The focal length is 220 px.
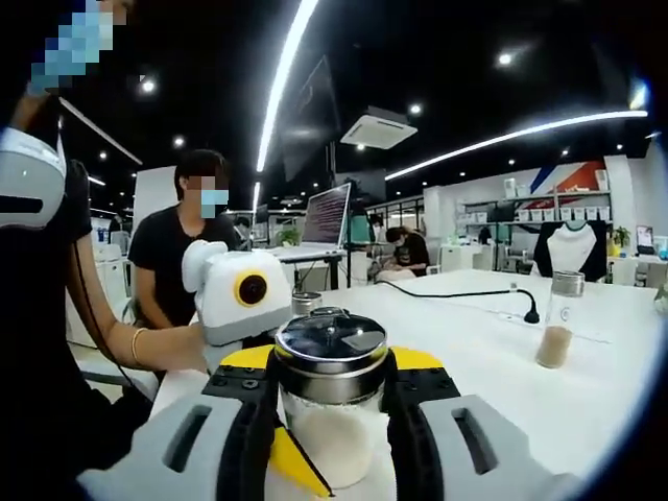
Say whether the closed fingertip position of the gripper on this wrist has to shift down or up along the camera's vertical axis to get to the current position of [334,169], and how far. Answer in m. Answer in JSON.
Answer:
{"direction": "up", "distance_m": 0.409}

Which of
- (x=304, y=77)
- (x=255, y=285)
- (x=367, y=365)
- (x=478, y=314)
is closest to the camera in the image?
(x=367, y=365)

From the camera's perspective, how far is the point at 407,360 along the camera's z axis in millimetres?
86

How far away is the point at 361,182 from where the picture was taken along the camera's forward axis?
81.57 inches

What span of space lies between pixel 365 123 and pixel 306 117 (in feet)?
7.68

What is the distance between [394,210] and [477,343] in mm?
5957

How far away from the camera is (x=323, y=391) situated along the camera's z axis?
8.2 centimetres

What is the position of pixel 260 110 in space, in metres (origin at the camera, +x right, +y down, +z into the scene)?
(-1.070, -2.096, 2.689)

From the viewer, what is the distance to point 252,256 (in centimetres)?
15.4

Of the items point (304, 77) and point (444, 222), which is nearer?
point (304, 77)

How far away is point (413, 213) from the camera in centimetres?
551.3

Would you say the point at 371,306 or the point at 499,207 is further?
the point at 499,207

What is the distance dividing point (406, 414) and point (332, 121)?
28.71 inches

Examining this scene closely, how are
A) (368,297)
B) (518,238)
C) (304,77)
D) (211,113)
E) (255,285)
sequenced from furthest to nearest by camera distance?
(518,238) > (211,113) > (304,77) > (368,297) > (255,285)

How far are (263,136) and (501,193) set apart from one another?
5234 mm

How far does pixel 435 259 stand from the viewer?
2.50 m

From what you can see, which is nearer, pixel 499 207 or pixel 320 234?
pixel 320 234

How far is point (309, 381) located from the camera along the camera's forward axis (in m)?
0.08

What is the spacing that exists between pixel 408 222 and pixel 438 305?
5.50 metres

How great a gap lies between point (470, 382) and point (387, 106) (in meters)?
3.51

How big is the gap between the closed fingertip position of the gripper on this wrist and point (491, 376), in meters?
0.21

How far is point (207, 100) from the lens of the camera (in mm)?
2181

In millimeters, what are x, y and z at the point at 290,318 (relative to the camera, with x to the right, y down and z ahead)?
(-35, 58, 179)

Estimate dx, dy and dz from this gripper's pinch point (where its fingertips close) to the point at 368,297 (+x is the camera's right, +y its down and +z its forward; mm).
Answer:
(91, 77, 468)

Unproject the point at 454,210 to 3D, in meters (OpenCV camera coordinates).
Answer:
(3.130, -1.018, 4.948)

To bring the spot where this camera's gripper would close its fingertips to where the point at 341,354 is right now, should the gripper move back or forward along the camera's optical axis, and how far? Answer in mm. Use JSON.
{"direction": "back", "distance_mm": 42}

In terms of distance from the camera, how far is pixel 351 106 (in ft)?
9.11
